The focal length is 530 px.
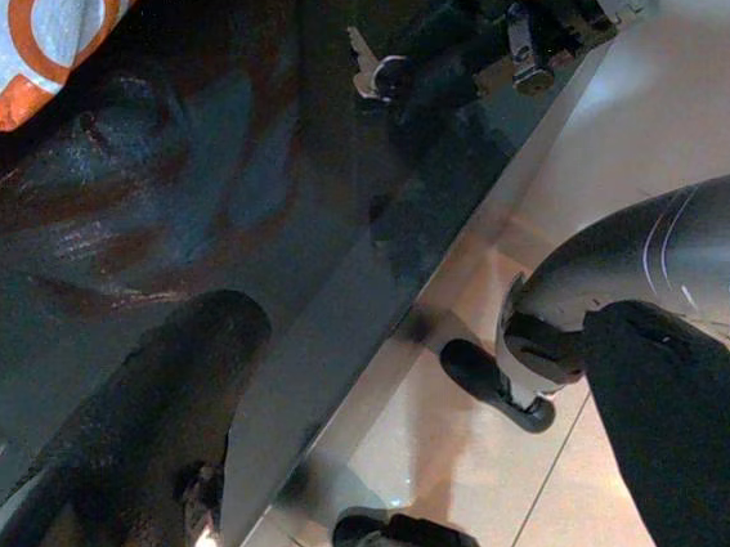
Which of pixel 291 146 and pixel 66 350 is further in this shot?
pixel 291 146

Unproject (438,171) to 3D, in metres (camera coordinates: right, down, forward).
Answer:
(0.035, -0.048, 0.248)

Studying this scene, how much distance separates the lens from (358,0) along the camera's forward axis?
0.285m

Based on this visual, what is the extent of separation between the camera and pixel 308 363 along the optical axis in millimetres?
217

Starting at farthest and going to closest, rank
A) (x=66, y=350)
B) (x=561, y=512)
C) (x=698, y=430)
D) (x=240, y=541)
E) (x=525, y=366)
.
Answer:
1. (x=561, y=512)
2. (x=525, y=366)
3. (x=66, y=350)
4. (x=240, y=541)
5. (x=698, y=430)

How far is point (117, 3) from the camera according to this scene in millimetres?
273

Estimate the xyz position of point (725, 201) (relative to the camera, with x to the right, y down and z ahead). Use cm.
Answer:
(19.4, -3.9, 27.9)

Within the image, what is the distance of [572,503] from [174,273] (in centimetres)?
75.7

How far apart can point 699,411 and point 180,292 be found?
204 mm

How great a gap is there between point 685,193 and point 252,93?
0.854 feet

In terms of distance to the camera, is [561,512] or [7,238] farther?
[561,512]

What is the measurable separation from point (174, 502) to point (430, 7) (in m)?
0.230

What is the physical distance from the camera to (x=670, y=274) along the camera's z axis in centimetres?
30.0

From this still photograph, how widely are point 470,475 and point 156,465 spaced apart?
0.806m

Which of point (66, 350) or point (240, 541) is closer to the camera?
point (240, 541)

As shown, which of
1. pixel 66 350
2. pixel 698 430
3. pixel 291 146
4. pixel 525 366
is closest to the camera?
pixel 698 430

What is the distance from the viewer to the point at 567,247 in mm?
409

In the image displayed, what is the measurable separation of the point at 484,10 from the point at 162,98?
0.522 ft

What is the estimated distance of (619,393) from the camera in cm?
8.6

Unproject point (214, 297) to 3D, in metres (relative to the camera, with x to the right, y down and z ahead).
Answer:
(-0.027, 0.004, 0.093)

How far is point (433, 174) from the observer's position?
0.247 meters

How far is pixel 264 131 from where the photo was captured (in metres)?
0.257

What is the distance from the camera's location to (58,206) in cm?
24.4
